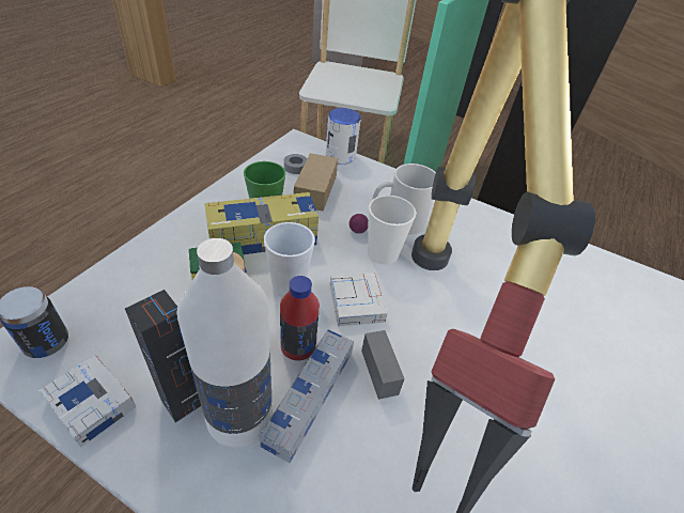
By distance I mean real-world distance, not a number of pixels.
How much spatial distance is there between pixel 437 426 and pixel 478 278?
1.377 ft

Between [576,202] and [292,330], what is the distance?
1.263 feet

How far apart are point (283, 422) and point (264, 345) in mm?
157

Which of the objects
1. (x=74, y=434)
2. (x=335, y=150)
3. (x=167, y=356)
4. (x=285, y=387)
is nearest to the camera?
(x=167, y=356)

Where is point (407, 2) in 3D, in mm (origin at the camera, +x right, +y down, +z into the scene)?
(292, -1127, 1982)

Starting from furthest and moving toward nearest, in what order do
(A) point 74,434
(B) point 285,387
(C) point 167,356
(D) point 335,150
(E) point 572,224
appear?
(D) point 335,150, (B) point 285,387, (A) point 74,434, (C) point 167,356, (E) point 572,224

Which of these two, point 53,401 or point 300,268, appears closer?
point 53,401

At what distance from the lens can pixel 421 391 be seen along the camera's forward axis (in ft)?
2.151

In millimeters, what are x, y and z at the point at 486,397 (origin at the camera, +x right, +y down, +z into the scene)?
(138, 134, 424)

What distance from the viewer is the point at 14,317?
0.573 meters

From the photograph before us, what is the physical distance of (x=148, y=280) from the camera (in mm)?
758

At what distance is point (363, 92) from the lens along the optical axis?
2.022 m

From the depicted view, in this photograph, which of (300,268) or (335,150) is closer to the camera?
(300,268)

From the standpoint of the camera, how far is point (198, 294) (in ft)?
1.323

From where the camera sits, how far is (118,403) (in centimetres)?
57.2

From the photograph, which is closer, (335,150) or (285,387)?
(285,387)

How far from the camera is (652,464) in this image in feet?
1.998

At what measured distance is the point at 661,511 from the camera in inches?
22.29

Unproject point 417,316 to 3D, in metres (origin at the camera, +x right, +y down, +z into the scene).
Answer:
(0.127, 0.102, 0.755)

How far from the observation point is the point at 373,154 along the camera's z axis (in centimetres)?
252.1

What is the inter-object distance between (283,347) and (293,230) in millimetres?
192

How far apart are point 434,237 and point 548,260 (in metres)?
0.371

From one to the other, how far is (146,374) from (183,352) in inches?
6.51
